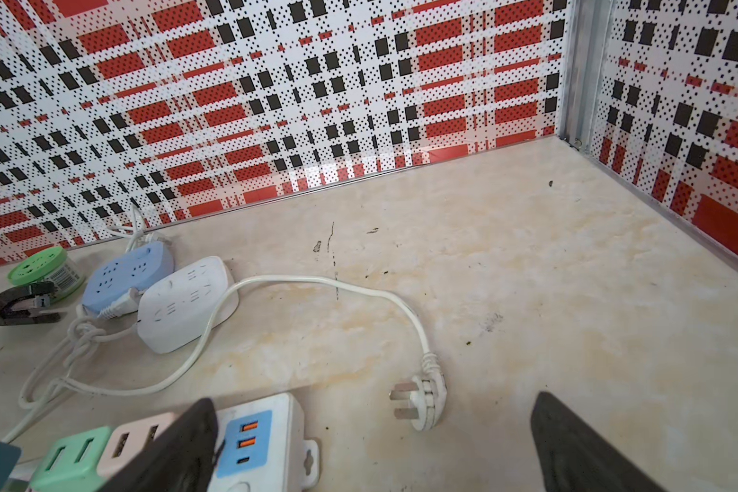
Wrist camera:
Operator: If the wrist camera were aimed at the white power strip at (268, 465), which way should it pan to aim at the teal plug at (66, 479), left or right?
Robot: left
Operator: Which of the teal plug at (66, 479) or the white power strip at (268, 465) could be slid left, as the camera sees it, without getting any closer to the other?
Robot: the teal plug
